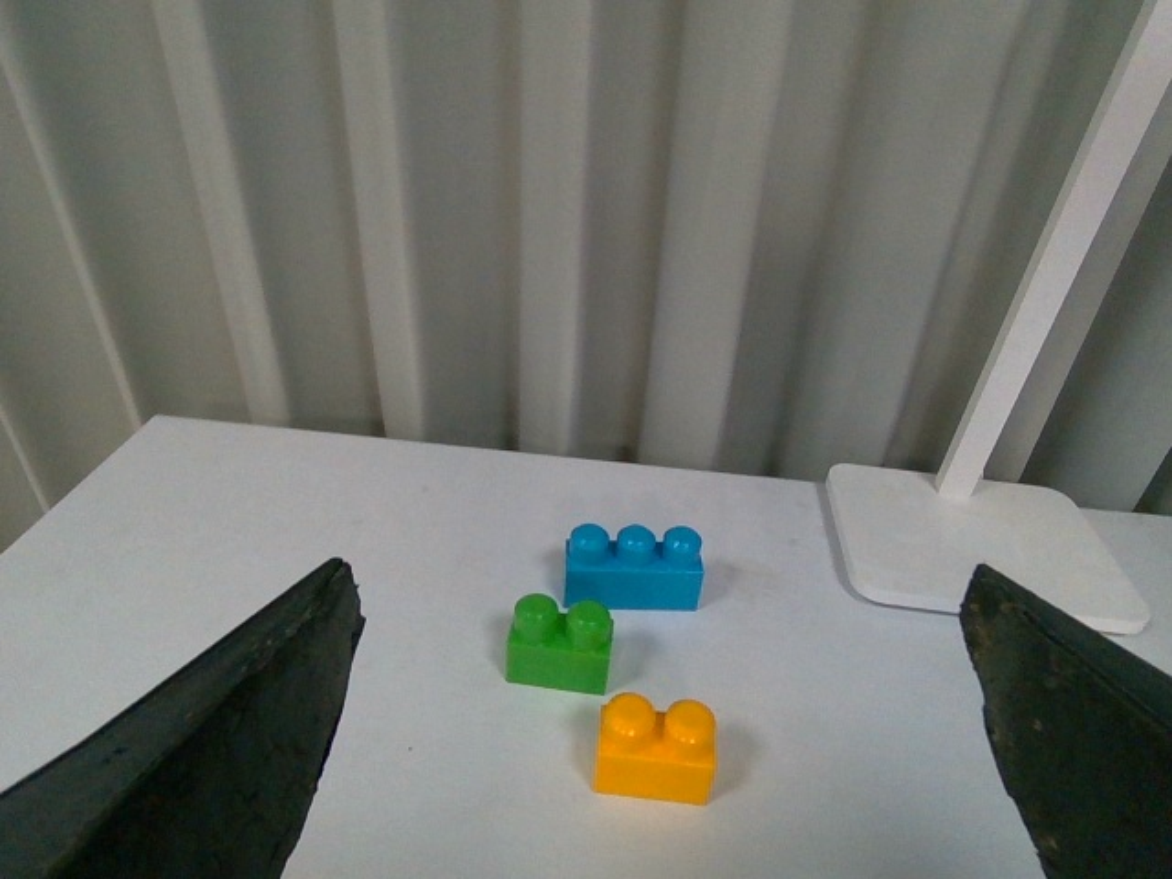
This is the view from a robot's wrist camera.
Confirm or deny: the yellow block located at (656, 755) is wider than 3 cm. True or false? -> true
